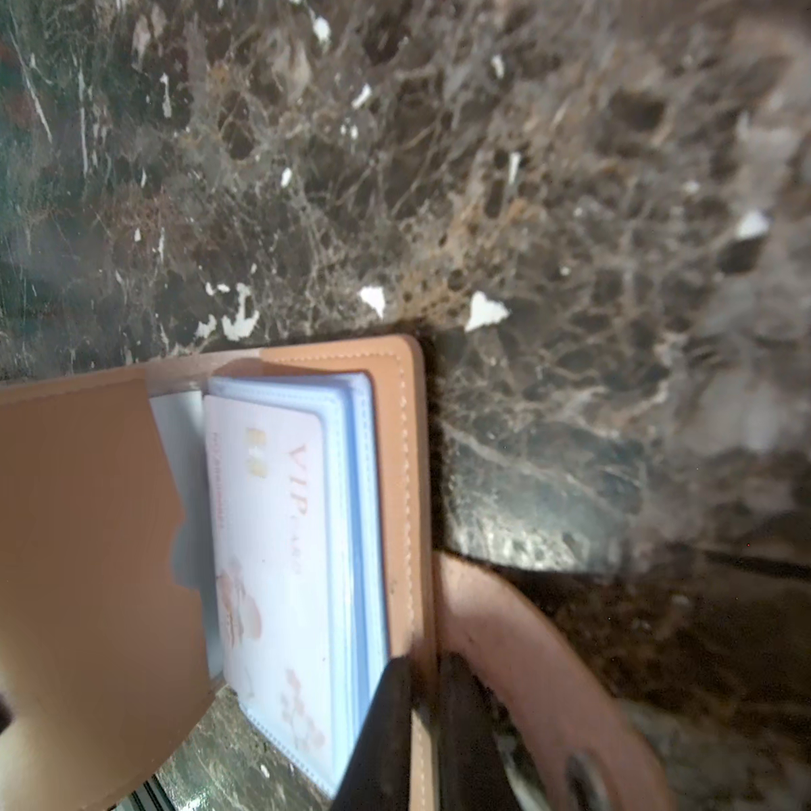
Q: Is the pale bluish sleeves at (367, 505) in line with the gripper's direction of pointing to within 2 in? Answer yes or no.
A: Yes
Q: If the fingertips moved straight toward the credit card at (270, 534) and could travel 1 in, would they reach it? Answer yes or no.
A: No
